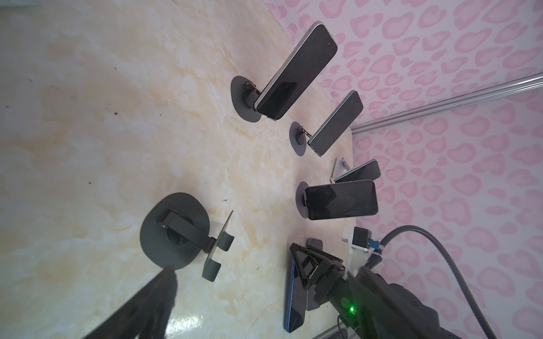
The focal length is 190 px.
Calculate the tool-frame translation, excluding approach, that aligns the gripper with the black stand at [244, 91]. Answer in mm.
34 mm left / 50 mm up

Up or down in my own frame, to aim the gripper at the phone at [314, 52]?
Up

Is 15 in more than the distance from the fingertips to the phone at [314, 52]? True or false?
True

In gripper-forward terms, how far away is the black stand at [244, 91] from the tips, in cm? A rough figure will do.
33 cm

